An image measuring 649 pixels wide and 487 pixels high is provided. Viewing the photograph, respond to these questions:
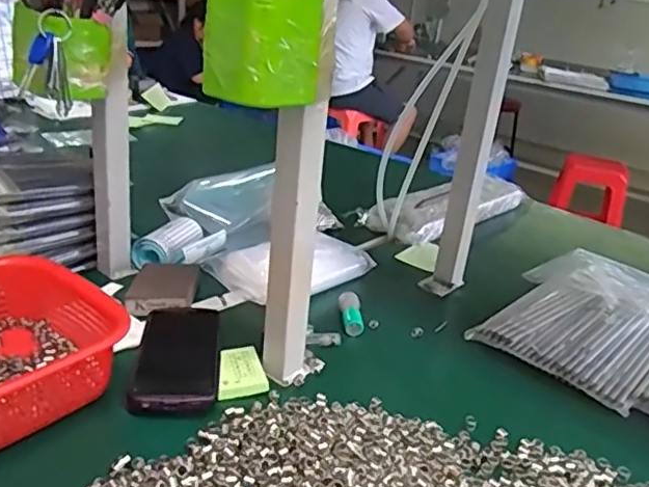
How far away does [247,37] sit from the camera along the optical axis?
438 mm

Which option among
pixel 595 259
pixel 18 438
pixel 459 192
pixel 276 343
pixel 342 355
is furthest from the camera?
pixel 595 259

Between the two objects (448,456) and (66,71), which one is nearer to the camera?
(448,456)

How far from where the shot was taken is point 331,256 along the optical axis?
0.82 m

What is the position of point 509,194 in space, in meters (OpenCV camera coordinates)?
(0.351, -0.093, 1.195)

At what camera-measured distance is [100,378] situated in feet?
1.81

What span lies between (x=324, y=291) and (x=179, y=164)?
3.388ft

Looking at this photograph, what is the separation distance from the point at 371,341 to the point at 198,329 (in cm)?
19.5

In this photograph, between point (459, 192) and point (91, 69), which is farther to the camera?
point (459, 192)

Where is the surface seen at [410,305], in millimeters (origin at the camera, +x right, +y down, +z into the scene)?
(110, 80, 804)

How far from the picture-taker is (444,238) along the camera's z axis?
0.86 metres

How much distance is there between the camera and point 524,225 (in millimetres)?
1176

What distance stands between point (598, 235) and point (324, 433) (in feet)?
2.73

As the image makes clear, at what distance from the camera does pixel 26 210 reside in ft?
2.38

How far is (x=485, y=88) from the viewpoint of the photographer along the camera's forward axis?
0.77 meters

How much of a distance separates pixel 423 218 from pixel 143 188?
0.97 metres

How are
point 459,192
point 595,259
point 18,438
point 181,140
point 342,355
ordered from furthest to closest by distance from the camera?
1. point 181,140
2. point 595,259
3. point 459,192
4. point 342,355
5. point 18,438

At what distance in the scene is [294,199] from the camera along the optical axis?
1.811ft

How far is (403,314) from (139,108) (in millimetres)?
1290

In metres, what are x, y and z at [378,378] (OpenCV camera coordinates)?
(0.057, 0.143, 0.665)

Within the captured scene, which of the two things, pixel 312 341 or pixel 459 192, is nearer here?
pixel 312 341

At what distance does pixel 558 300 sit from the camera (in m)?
0.82

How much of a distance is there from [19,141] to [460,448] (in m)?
0.69
